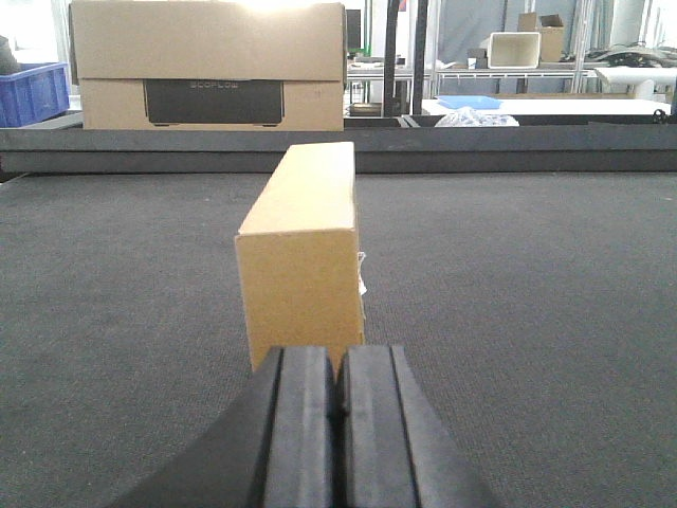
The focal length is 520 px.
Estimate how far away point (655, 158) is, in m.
0.965
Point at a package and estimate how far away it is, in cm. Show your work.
Location: (297, 248)
Endpoints: (238, 262), (357, 255)
Size in the image = √((357 − 238)² + (262 − 255)²) = 119 px
Physical size ≈ 5.3 cm
Depth = focal length × physical size ÷ size in the image = 520 × 5.3 ÷ 119 = 23.2 cm
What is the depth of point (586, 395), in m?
0.364
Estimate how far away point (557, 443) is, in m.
0.320
